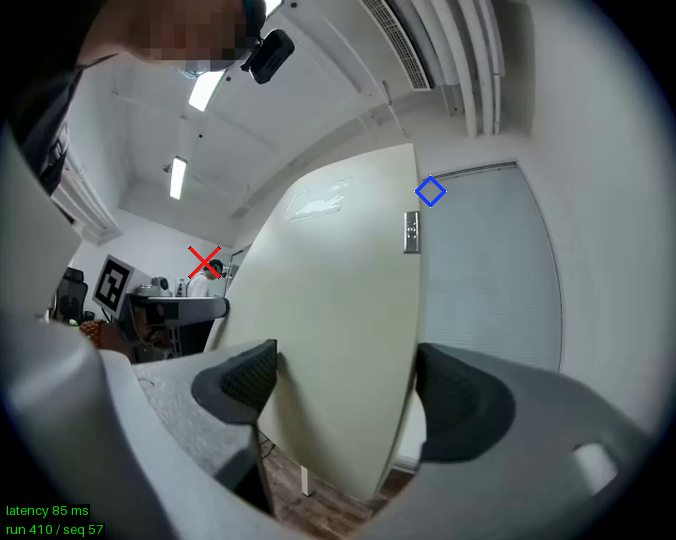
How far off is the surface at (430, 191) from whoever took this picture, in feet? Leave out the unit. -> 3.8
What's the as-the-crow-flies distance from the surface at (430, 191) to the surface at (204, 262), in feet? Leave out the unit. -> 14.5
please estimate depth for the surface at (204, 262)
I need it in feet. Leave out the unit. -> 10.1
